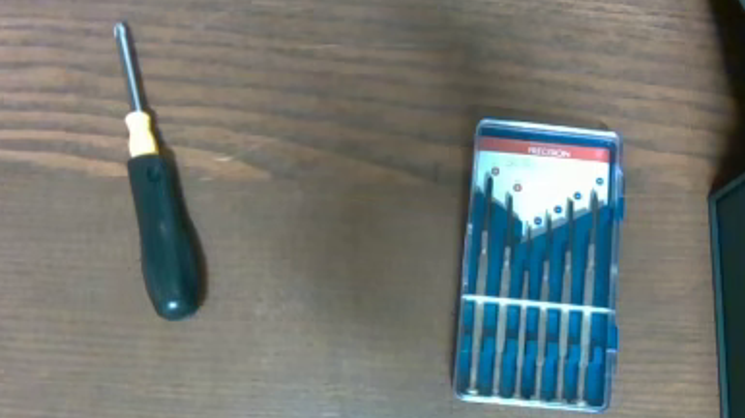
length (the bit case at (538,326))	13 centimetres
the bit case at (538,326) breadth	7 centimetres
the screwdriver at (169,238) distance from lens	28 centimetres
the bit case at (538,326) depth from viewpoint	29 centimetres
